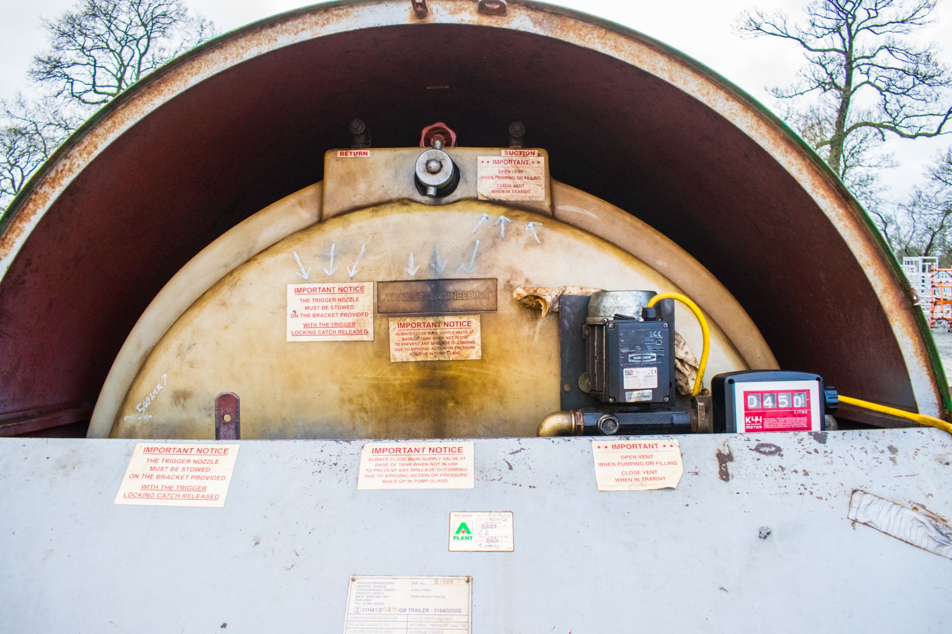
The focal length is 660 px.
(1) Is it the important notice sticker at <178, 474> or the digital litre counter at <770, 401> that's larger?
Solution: the digital litre counter
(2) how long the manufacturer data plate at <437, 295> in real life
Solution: about 20.3 cm
